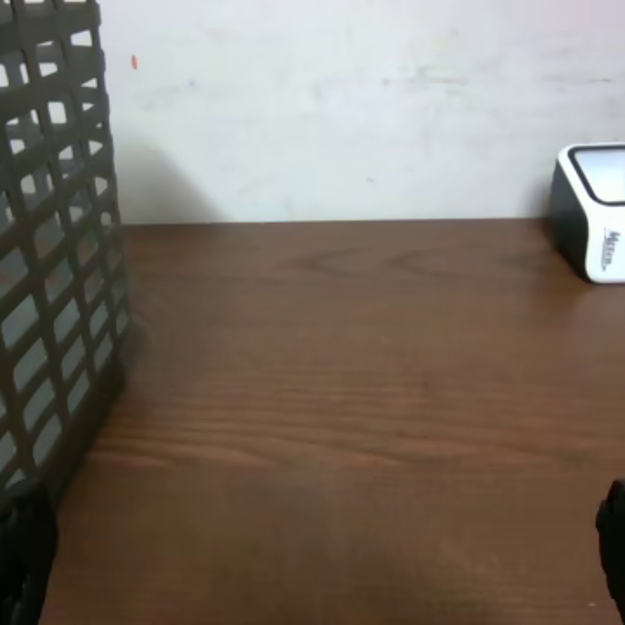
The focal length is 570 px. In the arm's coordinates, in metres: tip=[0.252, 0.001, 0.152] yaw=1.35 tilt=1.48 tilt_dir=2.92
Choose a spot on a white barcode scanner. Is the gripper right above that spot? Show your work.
White barcode scanner: pixel (620, 216)
Where the gripper would land: below the image
Gap right in the image ~ 0.241 m
Gap up in the image ~ 0.368 m
Image right, in the arm's axes = (cos(yaw), sin(yaw)) = (cos(1.35), sin(1.35)) = (0.219, 0.976)
Image up, in the arm's axes = (-sin(yaw), cos(yaw)) = (-0.976, 0.219)
Move = gap right * image right + gap up * image up = 0.241 * (0.219, 0.976) + 0.368 * (-0.976, 0.219) = (-0.306, 0.316) m
Target = tip + move = (0.252, 0.001) + (-0.306, 0.316) = (-0.054, 0.317) m
Distance to move = sqrt((-0.306)**2 + 0.316**2) = 0.440 m
Lined up (within 0.02 m)? 0.440 >= 0.02, so no
